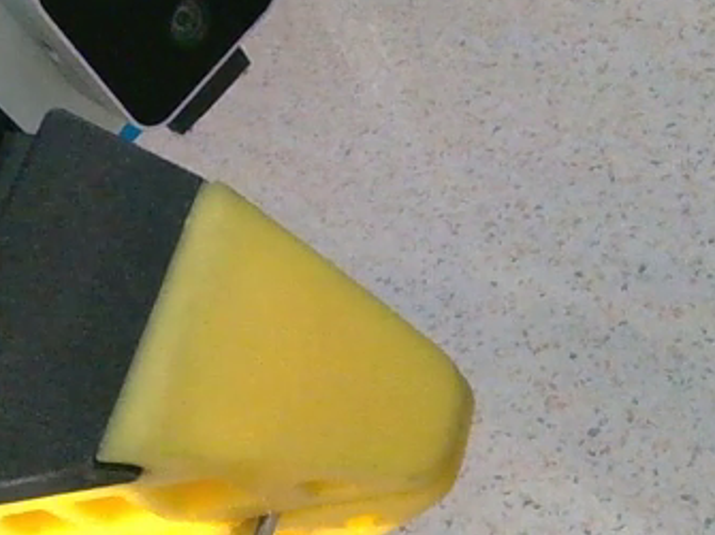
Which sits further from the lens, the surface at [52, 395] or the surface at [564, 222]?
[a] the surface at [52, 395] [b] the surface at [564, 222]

[b]

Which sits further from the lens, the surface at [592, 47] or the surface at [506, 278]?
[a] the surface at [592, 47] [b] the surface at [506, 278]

[a]

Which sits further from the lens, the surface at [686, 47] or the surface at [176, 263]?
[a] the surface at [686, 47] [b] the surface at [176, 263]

[a]

